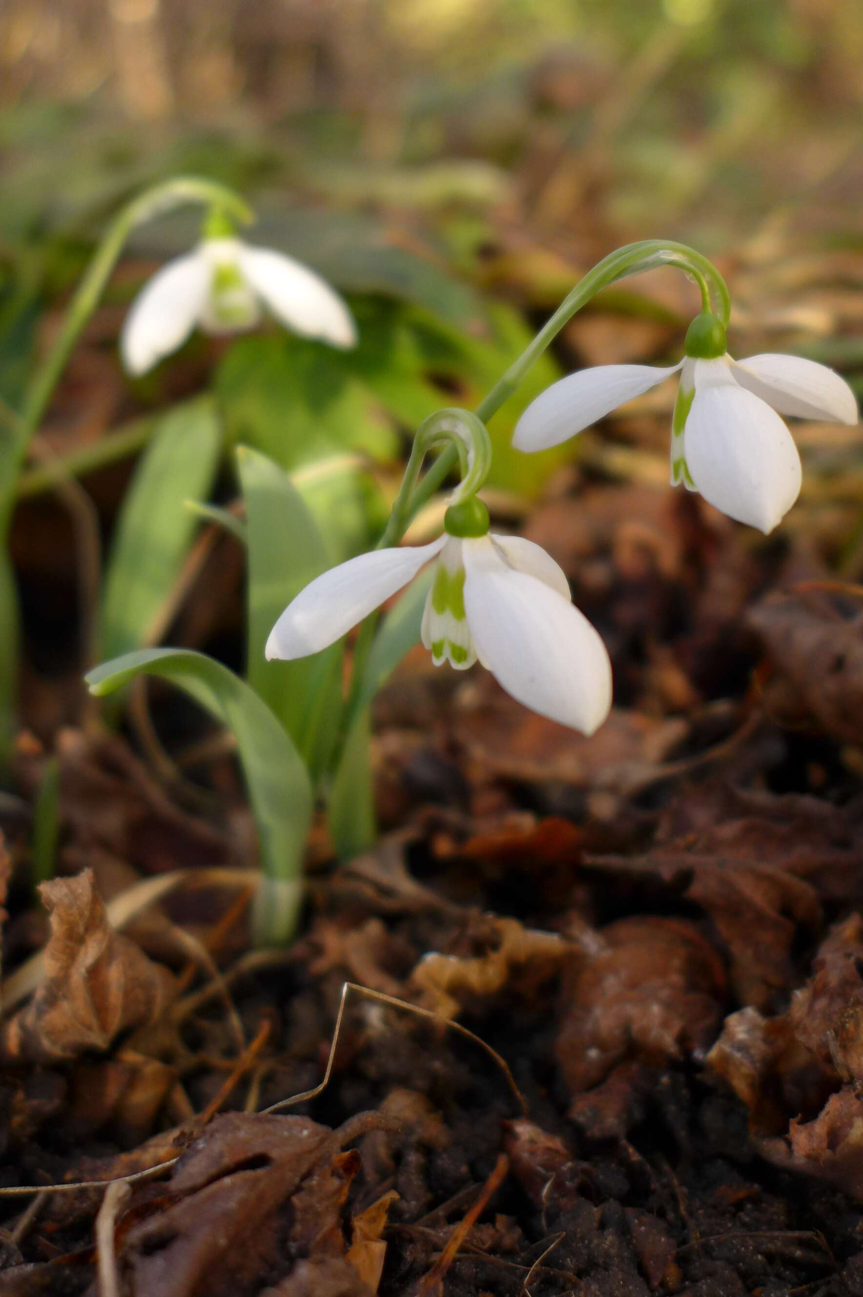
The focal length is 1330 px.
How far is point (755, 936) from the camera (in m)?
0.149
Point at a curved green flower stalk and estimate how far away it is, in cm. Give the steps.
Location: (553, 327)
Edge pixels: (380, 542), (686, 244)
Size in the image = sqrt((686 - 380)**2 + (542 - 244)**2) = 427 px
Actual size ~ 4.2 cm
Distance = focal length * actual size / size in the image = 1330 * 4.2 / 427 = 13.1 cm
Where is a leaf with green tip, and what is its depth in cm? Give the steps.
Location: (254, 752)
Edge pixels: (163, 649), (298, 906)
Size in the image = sqrt((298 - 163)**2 + (906 - 649)**2) = 290 px
Actual size ~ 3.4 cm
Distance = focal length * actual size / size in the image = 1330 * 3.4 / 290 = 15.6 cm
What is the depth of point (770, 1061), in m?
0.139
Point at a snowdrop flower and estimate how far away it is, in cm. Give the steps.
Location: (710, 419)
Edge pixels: (534, 401), (855, 422)
Size in the image = sqrt((855 - 534)**2 + (422 - 401)**2) = 322 px
Actual size ~ 3.2 cm
Distance = focal length * actual size / size in the image = 1330 * 3.2 / 322 = 13.2 cm
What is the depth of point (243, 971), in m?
0.168
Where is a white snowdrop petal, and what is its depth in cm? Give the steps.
Location: (535, 642)
Edge pixels: (464, 545), (602, 722)
Size in the image = sqrt((602 - 464)**2 + (722 - 545)**2) = 224 px
Actual size ~ 2.0 cm
Distance = focal length * actual size / size in the image = 1330 * 2.0 / 224 = 11.9 cm
